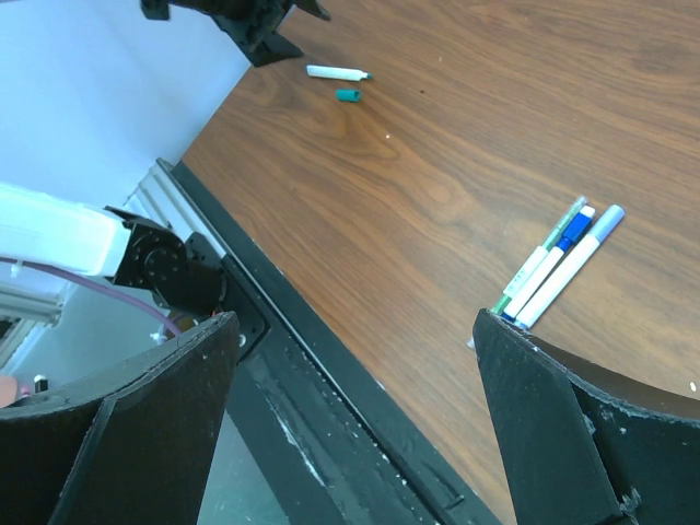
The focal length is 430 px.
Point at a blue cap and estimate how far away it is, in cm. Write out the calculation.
Location: (614, 213)
Edges: (595, 237), (620, 207)
Apparent size = √((620 - 595)² + (237 - 207)²) = 39 px
Actual size ≈ 3.0 cm
Depth = focal length · actual size / apparent size = 430 · 3.0 / 39 = 33.1 cm
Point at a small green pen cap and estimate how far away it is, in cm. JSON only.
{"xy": [346, 95], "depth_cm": 51.5}
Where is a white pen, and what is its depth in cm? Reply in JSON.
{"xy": [322, 71], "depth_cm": 55.0}
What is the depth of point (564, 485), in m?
0.084
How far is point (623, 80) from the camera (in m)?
0.366
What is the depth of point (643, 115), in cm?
34.9
